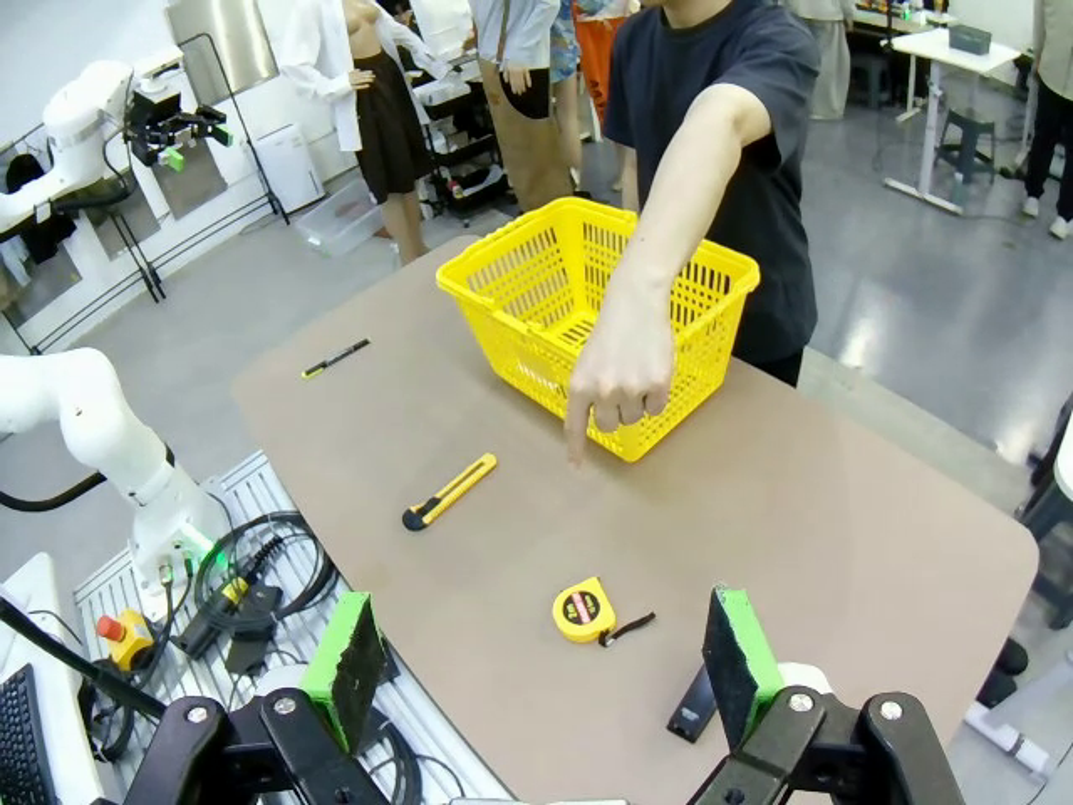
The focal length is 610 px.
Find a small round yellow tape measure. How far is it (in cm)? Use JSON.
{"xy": [582, 612], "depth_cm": 60.0}
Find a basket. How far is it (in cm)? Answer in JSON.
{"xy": [527, 285], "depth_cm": 88.1}
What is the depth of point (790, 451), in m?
0.708
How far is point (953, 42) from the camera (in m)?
2.155
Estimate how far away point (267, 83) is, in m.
3.580
